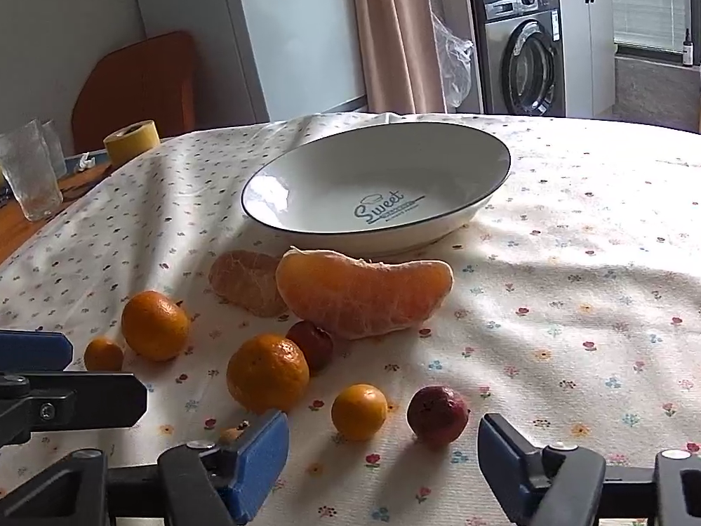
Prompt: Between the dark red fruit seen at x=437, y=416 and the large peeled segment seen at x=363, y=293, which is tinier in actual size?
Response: dark red fruit

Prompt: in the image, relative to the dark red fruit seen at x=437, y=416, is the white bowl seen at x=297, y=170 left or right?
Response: left

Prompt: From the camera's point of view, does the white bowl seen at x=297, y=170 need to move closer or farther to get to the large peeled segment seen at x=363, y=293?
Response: closer

